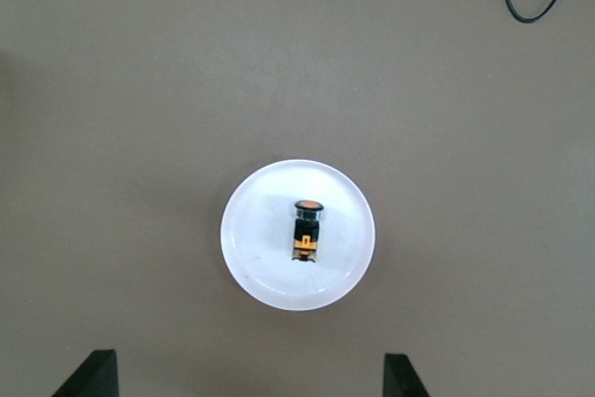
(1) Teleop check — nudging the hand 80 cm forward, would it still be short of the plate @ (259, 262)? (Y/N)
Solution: N
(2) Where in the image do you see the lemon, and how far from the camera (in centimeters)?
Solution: Not in frame
